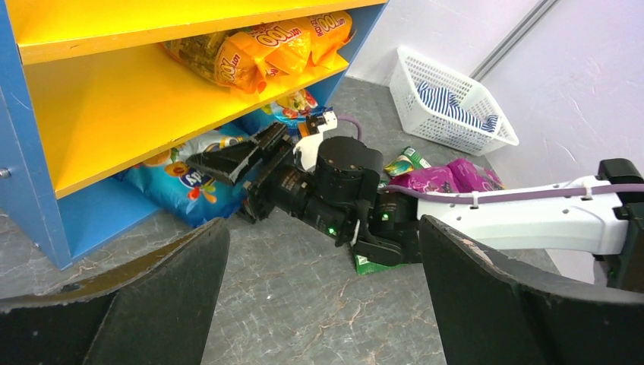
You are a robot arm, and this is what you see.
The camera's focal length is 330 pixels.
Question: Need to know: does aligning with the yellow board at (124, 104) require a leftward move of the jaws?
A) Yes B) No
Answer: A

Question: how much do we shift the wrist sideways to center the fingers on the orange bag at (327, 26)
Measure in centimetres.
Answer: 0.6 centimetres to the right

Question: How far is the yellow board at (124, 104) beyond where the jaws currently end, along the gripper axis?
A) 12.2 centimetres B) 19.2 centimetres
Answer: B

